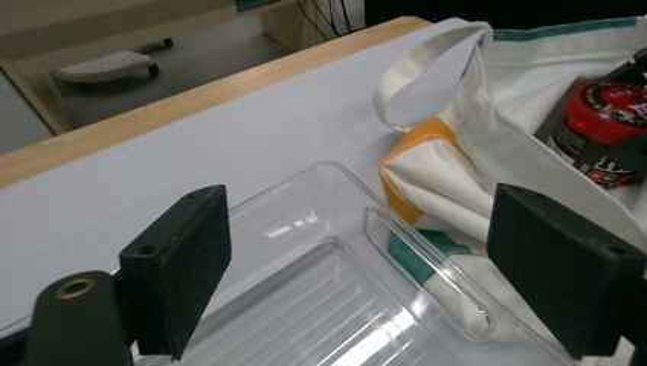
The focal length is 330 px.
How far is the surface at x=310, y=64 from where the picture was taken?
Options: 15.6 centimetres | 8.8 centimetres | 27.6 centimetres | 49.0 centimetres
49.0 centimetres
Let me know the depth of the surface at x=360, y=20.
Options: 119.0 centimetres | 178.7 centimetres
178.7 centimetres
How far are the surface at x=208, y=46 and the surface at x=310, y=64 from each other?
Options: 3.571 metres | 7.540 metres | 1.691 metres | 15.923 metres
1.691 metres
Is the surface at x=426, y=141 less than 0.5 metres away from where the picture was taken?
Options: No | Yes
Yes
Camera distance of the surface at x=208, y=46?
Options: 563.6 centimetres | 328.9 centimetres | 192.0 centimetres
192.0 centimetres
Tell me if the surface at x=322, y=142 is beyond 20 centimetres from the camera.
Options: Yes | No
Yes
